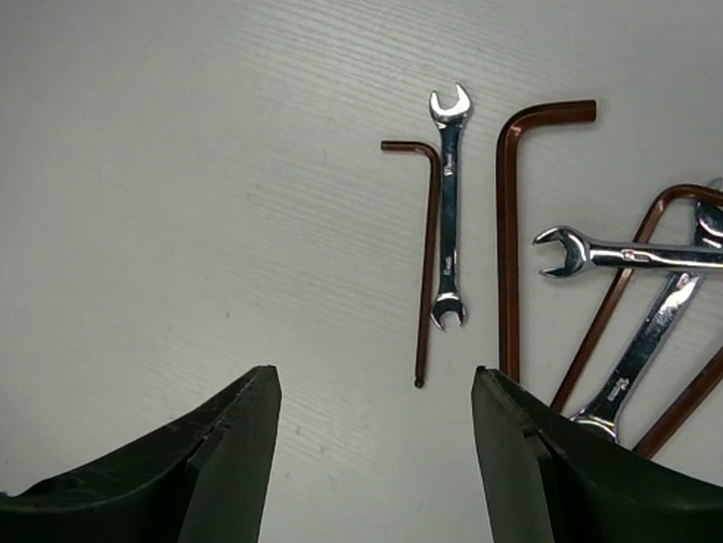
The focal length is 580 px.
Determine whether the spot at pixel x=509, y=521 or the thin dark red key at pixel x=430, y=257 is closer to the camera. spot at pixel x=509, y=521
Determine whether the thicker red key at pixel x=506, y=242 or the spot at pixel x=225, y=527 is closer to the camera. spot at pixel x=225, y=527
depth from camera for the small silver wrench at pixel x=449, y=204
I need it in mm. 290
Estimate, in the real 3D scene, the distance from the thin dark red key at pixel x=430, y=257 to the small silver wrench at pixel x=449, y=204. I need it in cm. 2.8
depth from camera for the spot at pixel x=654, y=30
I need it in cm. 26.7
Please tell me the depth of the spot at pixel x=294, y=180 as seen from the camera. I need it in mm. 317
